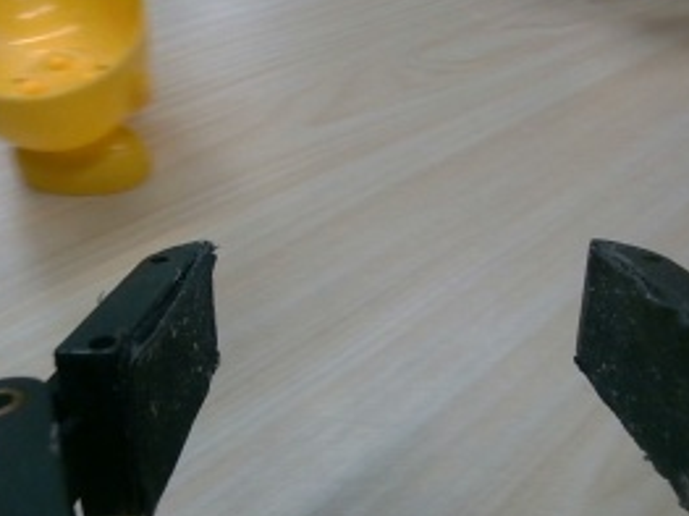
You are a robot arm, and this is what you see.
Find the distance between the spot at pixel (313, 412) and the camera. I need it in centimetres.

16.2 centimetres

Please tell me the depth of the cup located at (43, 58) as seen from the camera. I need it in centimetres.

22.6 centimetres

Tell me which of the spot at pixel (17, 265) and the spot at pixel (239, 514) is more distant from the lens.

The spot at pixel (17, 265)

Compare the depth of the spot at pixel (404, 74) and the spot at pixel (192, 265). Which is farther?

The spot at pixel (404, 74)

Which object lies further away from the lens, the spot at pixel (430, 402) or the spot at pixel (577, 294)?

The spot at pixel (577, 294)

